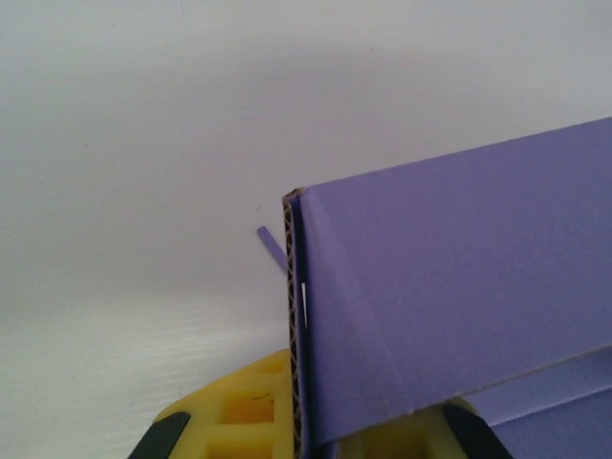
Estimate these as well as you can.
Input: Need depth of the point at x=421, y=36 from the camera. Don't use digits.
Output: thirty-one centimetres
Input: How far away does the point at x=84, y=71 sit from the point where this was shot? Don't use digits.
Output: twenty centimetres
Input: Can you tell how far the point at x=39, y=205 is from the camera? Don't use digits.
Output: eighteen centimetres
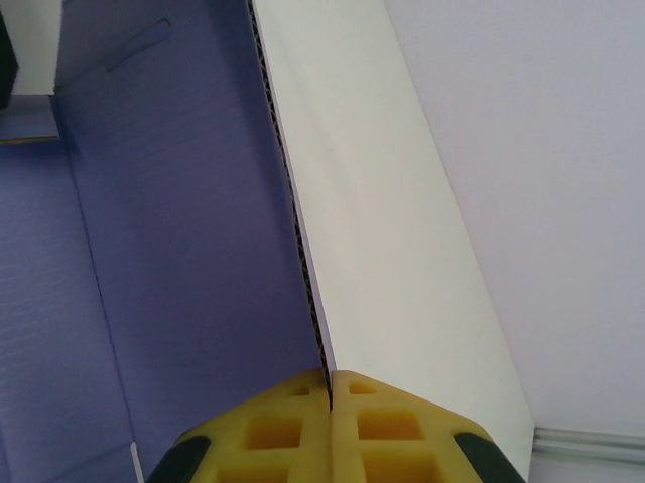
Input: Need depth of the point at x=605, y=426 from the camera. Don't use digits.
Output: fifty-eight centimetres
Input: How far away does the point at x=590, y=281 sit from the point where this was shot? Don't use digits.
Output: fifty centimetres
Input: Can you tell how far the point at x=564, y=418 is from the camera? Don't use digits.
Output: sixty-one centimetres
